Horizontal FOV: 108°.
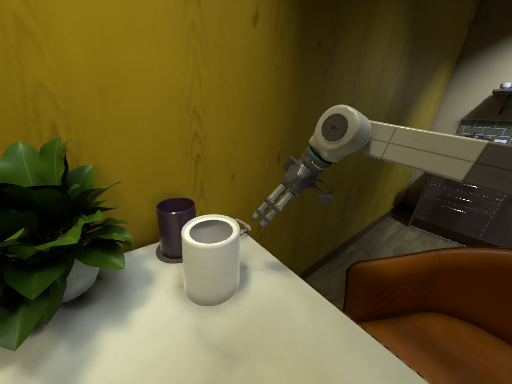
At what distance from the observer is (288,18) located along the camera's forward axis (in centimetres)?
62.5

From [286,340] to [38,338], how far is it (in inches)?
17.18

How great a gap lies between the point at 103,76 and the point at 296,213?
0.94 m

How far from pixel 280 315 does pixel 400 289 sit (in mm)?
545

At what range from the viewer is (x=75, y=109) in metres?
0.39

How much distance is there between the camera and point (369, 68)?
40.98 inches

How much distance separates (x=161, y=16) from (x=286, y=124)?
509mm

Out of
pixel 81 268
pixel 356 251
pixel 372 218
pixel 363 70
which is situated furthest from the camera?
pixel 372 218

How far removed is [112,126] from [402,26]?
1.63 meters

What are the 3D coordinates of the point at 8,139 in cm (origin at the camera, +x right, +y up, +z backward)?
(-46.1, 9.8, -34.6)

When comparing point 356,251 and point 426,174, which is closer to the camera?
point 356,251

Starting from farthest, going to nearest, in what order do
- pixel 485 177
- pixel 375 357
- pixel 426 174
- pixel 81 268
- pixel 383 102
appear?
pixel 426 174 → pixel 383 102 → pixel 81 268 → pixel 375 357 → pixel 485 177

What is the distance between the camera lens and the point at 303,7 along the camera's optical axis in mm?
647

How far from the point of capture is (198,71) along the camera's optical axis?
1.663 ft

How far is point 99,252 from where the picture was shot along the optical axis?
337 mm

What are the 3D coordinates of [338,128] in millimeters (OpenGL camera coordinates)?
(139, 107, -313)

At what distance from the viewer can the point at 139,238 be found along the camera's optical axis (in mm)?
555

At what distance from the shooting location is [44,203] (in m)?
0.29

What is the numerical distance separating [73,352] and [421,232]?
3000 millimetres

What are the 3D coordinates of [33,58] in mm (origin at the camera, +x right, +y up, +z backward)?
(-400, 240, -333)

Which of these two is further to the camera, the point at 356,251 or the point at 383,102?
the point at 356,251

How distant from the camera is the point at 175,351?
0.32 meters

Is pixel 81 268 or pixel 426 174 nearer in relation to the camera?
pixel 81 268
